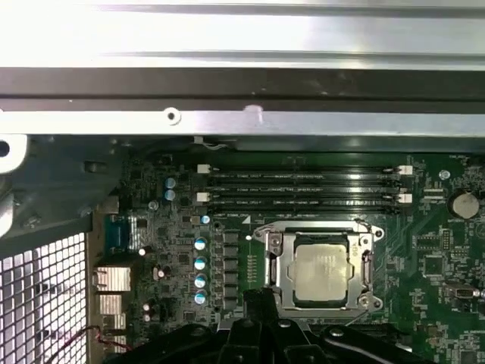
The dull silver-grey metal cpu seen at [325, 271] is how far from the spot at [19, 183]?
19.9 cm
Depth reading at the dull silver-grey metal cpu seen at [325, 271]?
22.7 cm
Check the photo: how much farther is the spot at [432, 26] than the spot at [247, 331]?
15.2 cm
I'd like the distance from the camera to the spot at [16, 88].
8.2 cm
Between the spot at [76, 331] and the spot at [330, 37], which is at greater depth?
the spot at [330, 37]
Which has the larger distance to the camera, the spot at [19, 183] or the spot at [484, 197]?
the spot at [484, 197]
